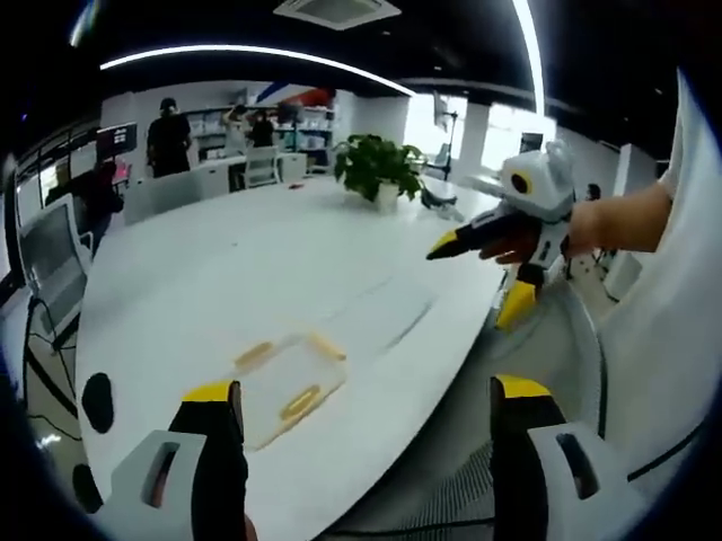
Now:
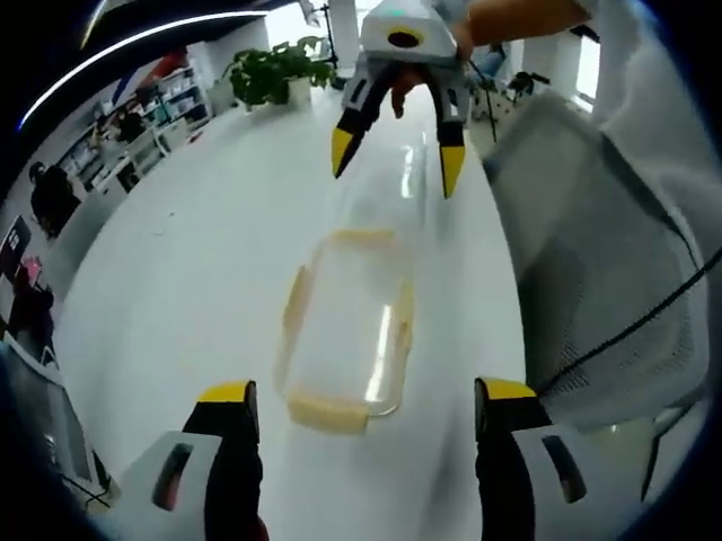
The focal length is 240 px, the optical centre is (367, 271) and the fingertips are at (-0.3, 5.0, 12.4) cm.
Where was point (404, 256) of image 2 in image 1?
[337, 376]
